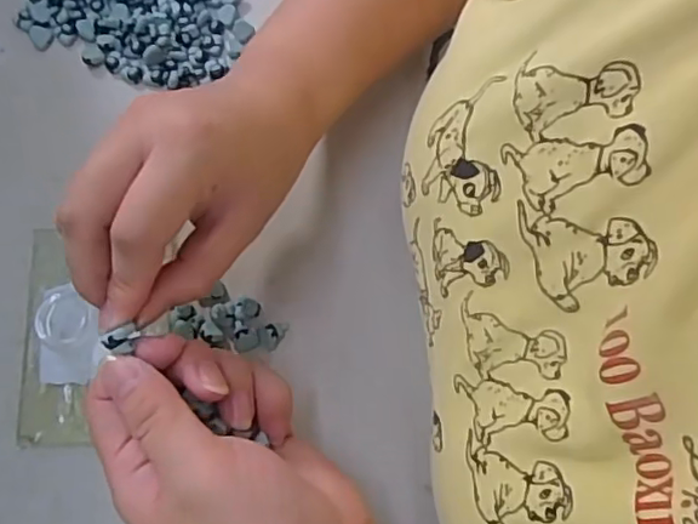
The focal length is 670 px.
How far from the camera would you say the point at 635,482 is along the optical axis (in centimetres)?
19.7

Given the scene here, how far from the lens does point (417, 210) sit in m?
0.278

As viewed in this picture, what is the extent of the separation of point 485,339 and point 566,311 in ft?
0.106

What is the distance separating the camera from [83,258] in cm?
23.2

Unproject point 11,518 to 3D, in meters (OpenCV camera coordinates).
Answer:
(-0.156, 0.118, 0.302)

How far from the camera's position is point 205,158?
0.752 ft

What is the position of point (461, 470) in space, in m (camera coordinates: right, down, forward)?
(0.041, 0.075, 0.247)

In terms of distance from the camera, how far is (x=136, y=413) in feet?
0.742

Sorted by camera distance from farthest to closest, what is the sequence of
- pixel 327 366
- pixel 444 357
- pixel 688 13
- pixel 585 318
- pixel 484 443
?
pixel 327 366, pixel 444 357, pixel 484 443, pixel 585 318, pixel 688 13

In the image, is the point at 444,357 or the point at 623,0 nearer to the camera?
the point at 623,0

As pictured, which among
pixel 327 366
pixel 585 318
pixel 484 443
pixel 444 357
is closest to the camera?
pixel 585 318

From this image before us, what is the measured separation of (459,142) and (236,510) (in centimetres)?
15.2

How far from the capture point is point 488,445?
238 millimetres

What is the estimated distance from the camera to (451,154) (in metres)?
0.259

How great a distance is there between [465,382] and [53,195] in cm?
23.5

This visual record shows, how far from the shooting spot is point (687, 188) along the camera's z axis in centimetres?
18.8

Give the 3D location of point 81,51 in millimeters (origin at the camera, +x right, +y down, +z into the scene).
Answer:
(-150, -118, 369)

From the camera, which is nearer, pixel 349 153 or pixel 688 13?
pixel 688 13

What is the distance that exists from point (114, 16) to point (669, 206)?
309mm

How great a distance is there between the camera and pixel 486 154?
0.809ft

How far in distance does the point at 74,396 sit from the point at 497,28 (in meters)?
0.246

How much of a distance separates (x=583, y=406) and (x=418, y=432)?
0.120 metres
